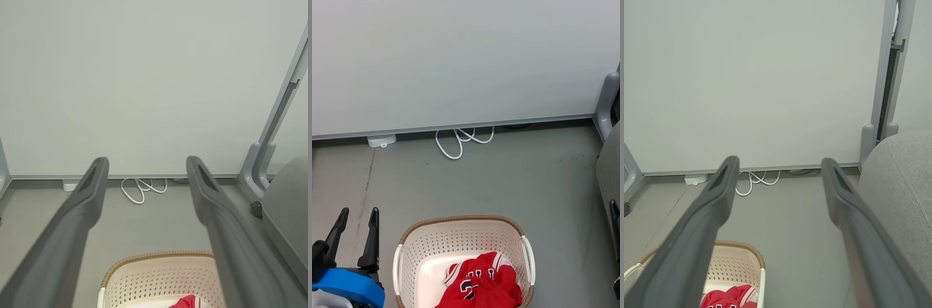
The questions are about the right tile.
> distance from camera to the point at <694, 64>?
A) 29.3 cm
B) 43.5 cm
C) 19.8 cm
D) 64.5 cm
D) 64.5 cm
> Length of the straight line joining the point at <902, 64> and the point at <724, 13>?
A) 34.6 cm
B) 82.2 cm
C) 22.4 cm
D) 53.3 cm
D) 53.3 cm
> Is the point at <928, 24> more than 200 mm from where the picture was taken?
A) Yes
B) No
A) Yes
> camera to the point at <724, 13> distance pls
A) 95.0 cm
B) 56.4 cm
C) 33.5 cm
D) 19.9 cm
B) 56.4 cm
